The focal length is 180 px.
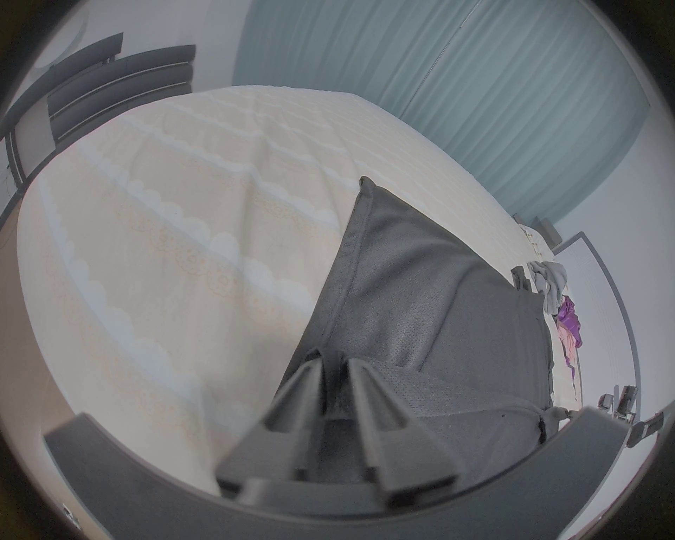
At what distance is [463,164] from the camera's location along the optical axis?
1130mm

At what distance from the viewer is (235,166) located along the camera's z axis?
0.147 m

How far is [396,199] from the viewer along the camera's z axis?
0.214 metres

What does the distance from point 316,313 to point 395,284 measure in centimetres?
7.2

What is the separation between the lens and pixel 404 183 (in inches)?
10.80

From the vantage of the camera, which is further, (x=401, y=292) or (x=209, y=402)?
(x=401, y=292)

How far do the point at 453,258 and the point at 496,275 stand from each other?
0.141 m

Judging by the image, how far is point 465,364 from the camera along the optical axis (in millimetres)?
135

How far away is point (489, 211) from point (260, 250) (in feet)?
2.567

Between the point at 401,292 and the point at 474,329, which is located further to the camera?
the point at 474,329

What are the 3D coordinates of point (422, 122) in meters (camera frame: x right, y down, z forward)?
(0.624, -1.084, 1.036)

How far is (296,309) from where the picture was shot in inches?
4.30

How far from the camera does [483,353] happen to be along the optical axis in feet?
0.502

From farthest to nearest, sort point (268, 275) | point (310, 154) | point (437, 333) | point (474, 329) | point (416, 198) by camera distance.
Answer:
1. point (416, 198)
2. point (310, 154)
3. point (474, 329)
4. point (437, 333)
5. point (268, 275)

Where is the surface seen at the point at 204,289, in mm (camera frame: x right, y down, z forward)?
(-76, 11, 90)

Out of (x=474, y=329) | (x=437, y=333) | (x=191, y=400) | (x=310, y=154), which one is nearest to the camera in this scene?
(x=191, y=400)

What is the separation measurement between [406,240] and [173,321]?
200 mm

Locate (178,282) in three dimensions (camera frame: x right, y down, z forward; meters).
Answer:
(-0.092, 0.007, 0.085)

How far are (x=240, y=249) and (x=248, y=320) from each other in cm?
4.7

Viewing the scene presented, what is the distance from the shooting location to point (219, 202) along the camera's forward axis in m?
0.121

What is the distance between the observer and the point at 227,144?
6.37 inches

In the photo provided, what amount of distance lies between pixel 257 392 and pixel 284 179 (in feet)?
0.567
